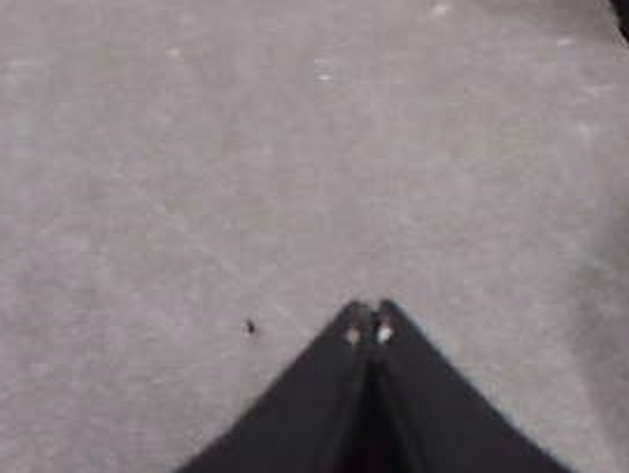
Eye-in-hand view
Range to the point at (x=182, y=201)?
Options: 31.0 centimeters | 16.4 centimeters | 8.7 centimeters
31.0 centimeters

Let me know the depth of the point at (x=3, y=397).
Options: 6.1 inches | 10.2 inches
10.2 inches

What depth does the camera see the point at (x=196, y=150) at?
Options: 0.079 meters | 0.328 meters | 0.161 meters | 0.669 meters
0.328 meters

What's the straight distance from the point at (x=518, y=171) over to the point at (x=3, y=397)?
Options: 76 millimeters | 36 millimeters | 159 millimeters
159 millimeters

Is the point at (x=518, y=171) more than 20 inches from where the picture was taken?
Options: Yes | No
No

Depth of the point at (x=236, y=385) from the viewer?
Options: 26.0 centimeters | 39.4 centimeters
26.0 centimeters

